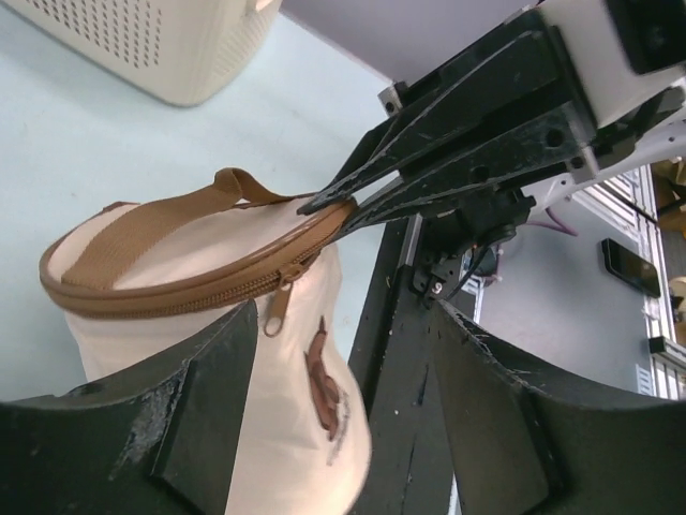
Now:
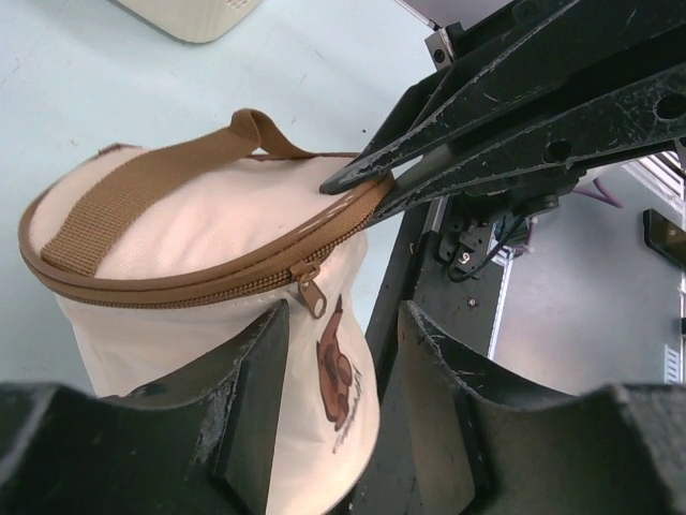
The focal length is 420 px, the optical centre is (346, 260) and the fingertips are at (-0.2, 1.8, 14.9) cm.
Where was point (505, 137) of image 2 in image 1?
[439, 165]
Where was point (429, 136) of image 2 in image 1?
[380, 167]
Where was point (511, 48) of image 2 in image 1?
[437, 100]
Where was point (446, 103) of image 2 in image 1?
[392, 141]
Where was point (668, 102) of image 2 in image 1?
[552, 135]
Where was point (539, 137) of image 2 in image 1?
[465, 164]
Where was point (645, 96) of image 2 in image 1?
[534, 131]
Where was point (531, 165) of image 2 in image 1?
[461, 186]
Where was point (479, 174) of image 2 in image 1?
[421, 194]
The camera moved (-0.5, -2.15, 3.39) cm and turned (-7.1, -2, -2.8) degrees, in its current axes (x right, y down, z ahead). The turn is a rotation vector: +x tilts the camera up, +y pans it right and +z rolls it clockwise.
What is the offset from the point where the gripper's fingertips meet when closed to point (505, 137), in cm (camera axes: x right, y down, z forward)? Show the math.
Match in image 1: (439, 165)
Lens distortion: small
With the camera's turn undone = (439, 165) rotated by (7.1, 2, 2.8) degrees = (464, 113)
Parallax in x = 464 - 505 = -41 px
Pixels from centre = 464 - 346 = 118 px
Depth = (focal length · move right - pixels from centre · move ahead) / parallax = (420 · (-0.5) - 118 · 3.39) / (-41) = (-210 - 400.02) / (-41) = -610.02 / (-41) = 14.9 cm
Right of the camera = (x - centre x) · depth / focal length = (505 - 346) · 14.9 / 420 = 5.6 cm
Down from the camera = (y - centre y) · depth / focal length = (137 - 260) · 14.9 / 420 = -4.4 cm
From the fingertips = (right, down, depth) - fingertips = (5.6, -4.4, 14.9) - (-0.2, 1.8, 14.9) = (5.8, -6.2, 0.0) cm
Between the fingers? no
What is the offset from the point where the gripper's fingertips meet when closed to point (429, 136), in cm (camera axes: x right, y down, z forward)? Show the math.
Match in image 1: (380, 167)
Lens distortion: small
With the camera's turn undone = (380, 167) rotated by (7.1, 2, 2.8) degrees = (402, 112)
Parallax in x = 402 - 429 = -27 px
Pixels from centre = 402 - 346 = 56 px
Depth = (focal length · move right - pixels from centre · move ahead) / parallax = (420 · (-0.5) - 56 · 3.39) / (-27) = (-210 - 189.84) / (-27) = -399.84 / (-27) = 14.8 cm
Right of the camera = (x - centre x) · depth / focal length = (429 - 346) · 14.8 / 420 = 2.9 cm
Down from the camera = (y - centre y) · depth / focal length = (136 - 260) · 14.8 / 420 = -4.4 cm
From the fingertips = (right, down, depth) - fingertips = (2.9, -4.4, 14.8) - (-0.2, 1.8, 14.9) = (3.1, -6.2, -0.1) cm
Between the fingers? no
